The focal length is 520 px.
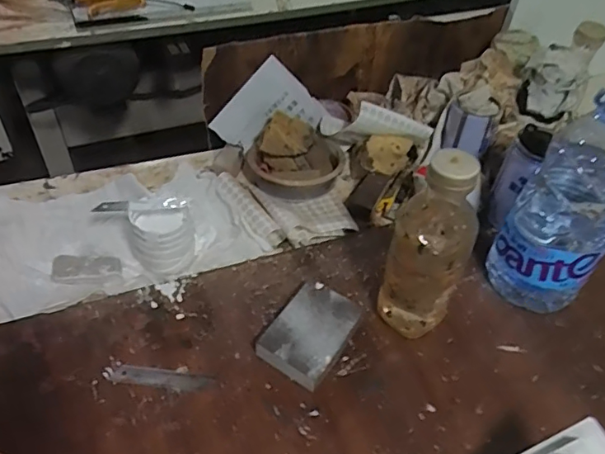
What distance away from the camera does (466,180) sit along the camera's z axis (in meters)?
0.418

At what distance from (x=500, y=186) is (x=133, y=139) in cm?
192.5

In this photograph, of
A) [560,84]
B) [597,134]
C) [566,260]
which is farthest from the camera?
[560,84]

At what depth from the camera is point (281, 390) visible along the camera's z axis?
1.651 ft

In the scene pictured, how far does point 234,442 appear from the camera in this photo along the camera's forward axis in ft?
1.539

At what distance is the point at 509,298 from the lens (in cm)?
60.3

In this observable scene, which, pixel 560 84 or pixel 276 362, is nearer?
pixel 276 362

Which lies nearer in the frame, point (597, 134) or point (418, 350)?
point (597, 134)

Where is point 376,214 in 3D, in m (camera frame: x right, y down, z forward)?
(0.099, -0.017, 0.697)

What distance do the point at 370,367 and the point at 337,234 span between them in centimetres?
18.4

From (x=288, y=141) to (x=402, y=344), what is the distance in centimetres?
31.5

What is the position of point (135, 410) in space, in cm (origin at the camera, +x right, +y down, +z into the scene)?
(-15.7, 17.2, 48.8)

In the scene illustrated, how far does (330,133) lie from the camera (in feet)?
2.501

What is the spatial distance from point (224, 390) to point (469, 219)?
11.00 inches

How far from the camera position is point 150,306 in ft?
1.876

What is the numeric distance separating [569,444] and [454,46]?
68.5 cm

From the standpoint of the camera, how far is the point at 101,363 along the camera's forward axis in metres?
0.515

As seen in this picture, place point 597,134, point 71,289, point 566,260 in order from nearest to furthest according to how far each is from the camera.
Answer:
1. point 597,134
2. point 566,260
3. point 71,289

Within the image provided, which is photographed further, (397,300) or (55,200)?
(55,200)

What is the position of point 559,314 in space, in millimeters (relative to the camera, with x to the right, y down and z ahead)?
(290, 98, 588)

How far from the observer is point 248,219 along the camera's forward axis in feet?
2.170

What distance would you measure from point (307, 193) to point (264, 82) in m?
0.197

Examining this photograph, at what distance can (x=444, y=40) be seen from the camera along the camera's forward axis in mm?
862
